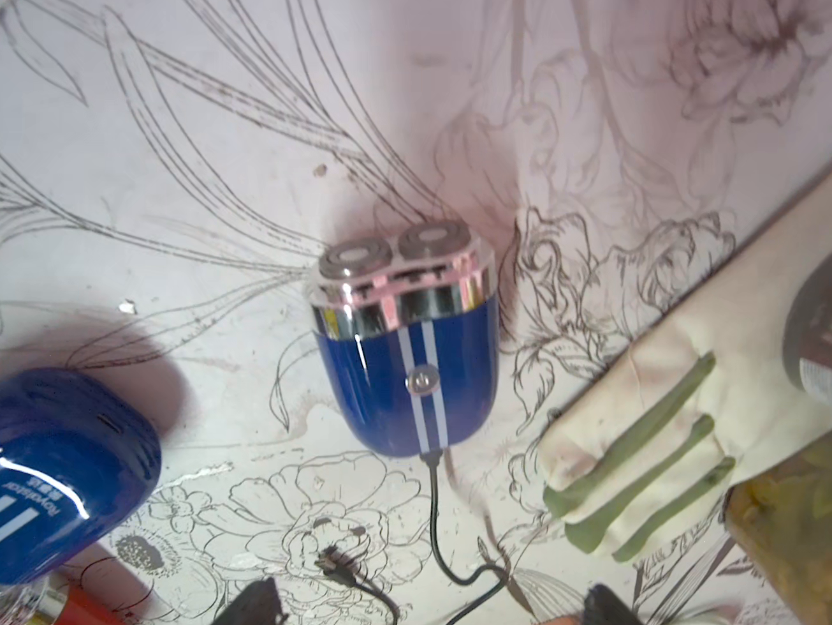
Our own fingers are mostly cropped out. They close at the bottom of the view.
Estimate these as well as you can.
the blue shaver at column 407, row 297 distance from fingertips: 7.1cm.
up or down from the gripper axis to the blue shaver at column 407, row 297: Up.
